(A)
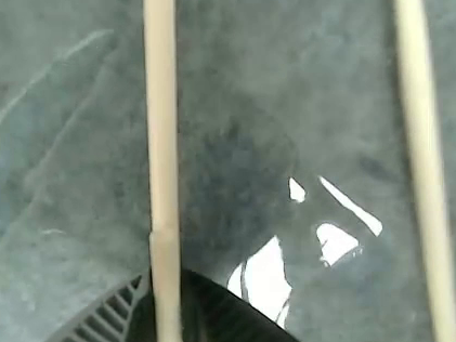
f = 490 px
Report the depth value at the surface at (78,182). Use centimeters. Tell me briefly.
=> The surface at (78,182) sits about 13.8 cm away.
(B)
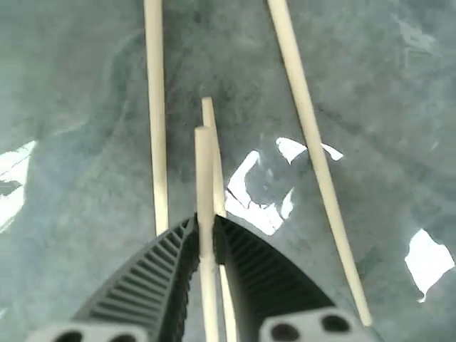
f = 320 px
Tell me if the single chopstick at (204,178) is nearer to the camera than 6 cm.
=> No
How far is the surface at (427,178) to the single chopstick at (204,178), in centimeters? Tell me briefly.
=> I'd say 10.5 cm.
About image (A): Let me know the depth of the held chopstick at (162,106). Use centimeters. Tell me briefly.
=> Looks like 12.7 cm.
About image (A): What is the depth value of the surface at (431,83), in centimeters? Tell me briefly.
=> 13.0 cm.
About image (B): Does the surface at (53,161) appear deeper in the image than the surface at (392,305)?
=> No
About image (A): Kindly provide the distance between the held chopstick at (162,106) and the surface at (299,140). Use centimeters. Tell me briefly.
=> They're about 3.8 cm apart.
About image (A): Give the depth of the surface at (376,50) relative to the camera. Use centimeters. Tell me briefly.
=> The surface at (376,50) sits about 13.0 cm away.
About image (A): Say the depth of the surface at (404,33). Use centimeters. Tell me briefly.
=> I'd estimate 12.7 cm.
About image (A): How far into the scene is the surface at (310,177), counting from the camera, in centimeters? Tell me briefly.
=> Approximately 14.0 cm.
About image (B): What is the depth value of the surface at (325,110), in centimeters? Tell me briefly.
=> About 14.3 cm from the camera.
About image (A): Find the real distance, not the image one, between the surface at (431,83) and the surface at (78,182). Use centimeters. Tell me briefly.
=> ~9.7 cm
